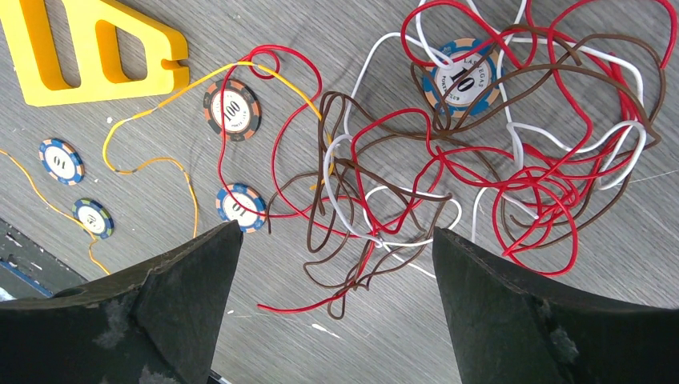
- camera-to-pixel (146, 278) distance: 8 cm
- range to pixel (651, 18): 15 cm
- which farther pixel (651, 231) or pixel (280, 274): pixel (280, 274)
- camera range to pixel (612, 103): 17 cm
- pixel (18, 82) camera distance: 26 cm
